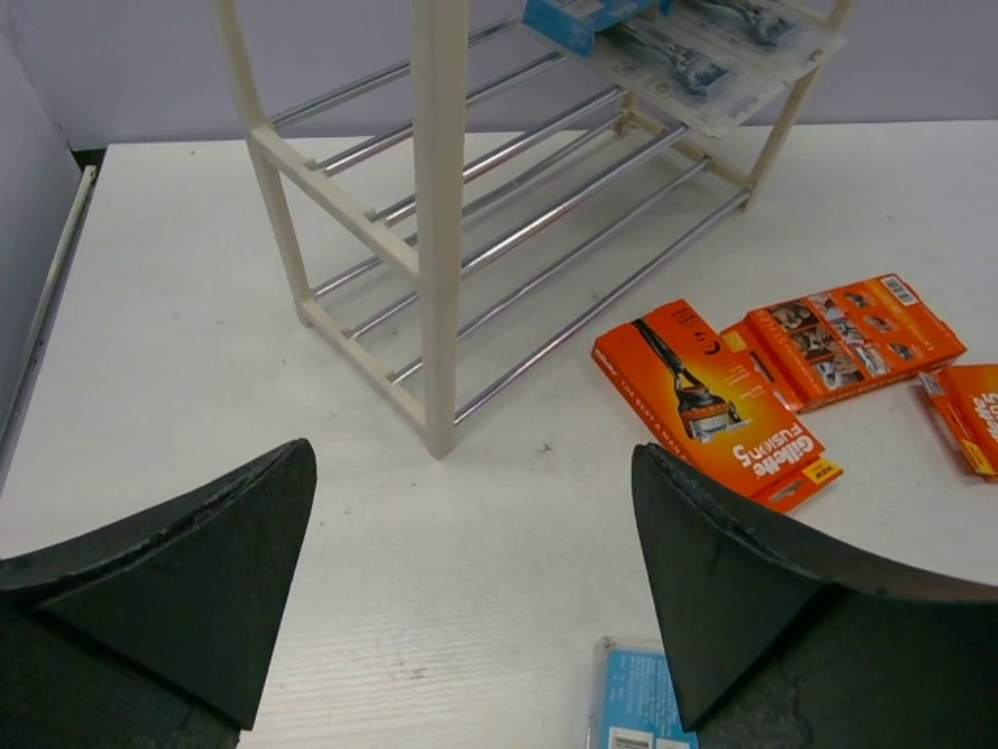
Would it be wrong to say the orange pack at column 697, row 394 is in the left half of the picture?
yes
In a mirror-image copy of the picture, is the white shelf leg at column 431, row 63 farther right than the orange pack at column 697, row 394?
yes
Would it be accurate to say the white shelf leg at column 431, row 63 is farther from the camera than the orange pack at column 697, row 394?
no
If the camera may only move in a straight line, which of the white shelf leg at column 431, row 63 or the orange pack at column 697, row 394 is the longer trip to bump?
the orange pack
